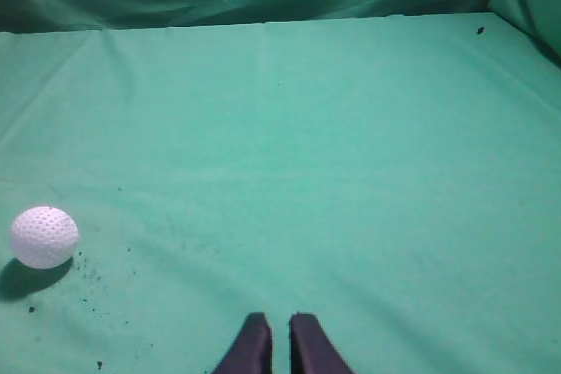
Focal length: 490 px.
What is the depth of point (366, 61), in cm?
52.2
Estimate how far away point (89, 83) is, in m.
0.527
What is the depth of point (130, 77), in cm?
53.3
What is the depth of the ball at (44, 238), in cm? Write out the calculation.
Actual size ≈ 3.9 cm
Opposite edges: (41, 206), (48, 269)
Size in pixels = √((48 − 41)² + (269 − 206)²) = 63 px
Depth = focal length × actual size / size in pixels = 490 × 3.9 / 63 = 30.3 cm
